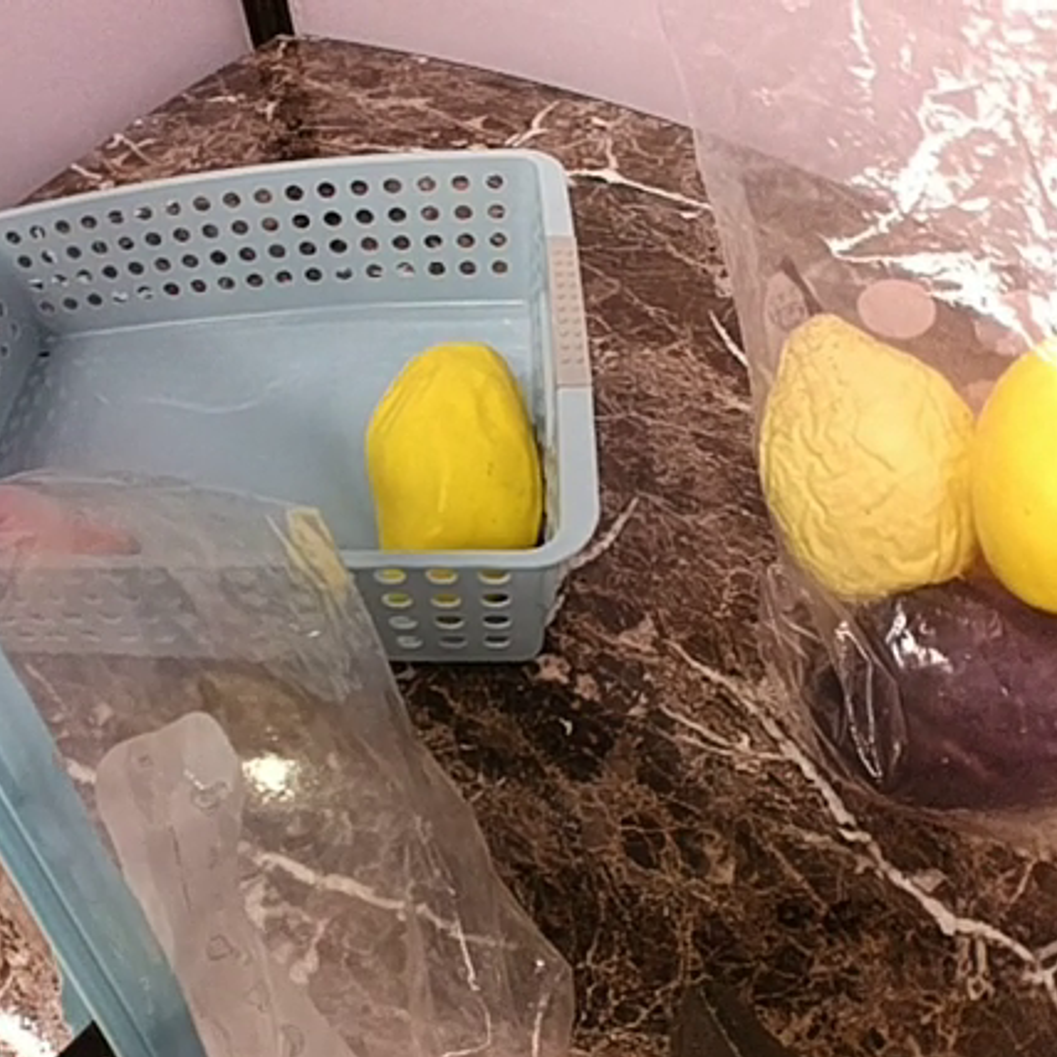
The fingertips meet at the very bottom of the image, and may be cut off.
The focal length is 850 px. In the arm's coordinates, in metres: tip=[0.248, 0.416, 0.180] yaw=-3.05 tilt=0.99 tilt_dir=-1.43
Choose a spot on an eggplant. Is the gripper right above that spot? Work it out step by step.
Eggplant: at (951, 694)
Going straight down, the gripper lands at: (470, 1045)
Gap right in the picture ≈ 0.133 m
Gap up in the picture ≈ 0.074 m
Picture right, in the arm's axes = (cos(yaw), sin(yaw)) = (cos(-3.05), sin(-3.05)) = (-0.996, -0.091)
Picture up, in the arm's axes = (-sin(yaw), cos(yaw)) = (0.091, -0.996)
Move = gap right × picture right + gap up × picture up = 0.133 × (-0.996, -0.091) + 0.074 × (0.091, -0.996) = (-0.126, -0.086) m
New position = tip + move = (0.248, 0.416) + (-0.126, -0.086) = (0.122, 0.330) m
Length of the move = √((-0.126)² + (-0.086)²) = 0.153 m
Lined up (within 0.02 m)? 0.153 ≥ 0.02, so no
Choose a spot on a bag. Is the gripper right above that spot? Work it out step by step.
Bag: at (979, 196)
Going straight down, the gripper lands at: (470, 1045)
Gap right in the picture ≈ 0.121 m
Gap up in the picture ≈ 0.143 m
Picture right, in the arm's axes = (cos(yaw), sin(yaw)) = (cos(-3.05), sin(-3.05)) = (-0.996, -0.091)
Picture up, in the arm's axes = (-sin(yaw), cos(yaw)) = (0.091, -0.996)
Move = gap right × picture right + gap up × picture up = 0.121 × (-0.996, -0.091) + 0.143 × (0.091, -0.996) = (-0.108, -0.153) m
New position = tip + move = (0.248, 0.416) + (-0.108, -0.153) = (0.140, 0.263) m
Length of the move = √((-0.108)² + (-0.153)²) = 0.187 m
Lined up (within 0.02 m)? 0.187 ≥ 0.02, so no
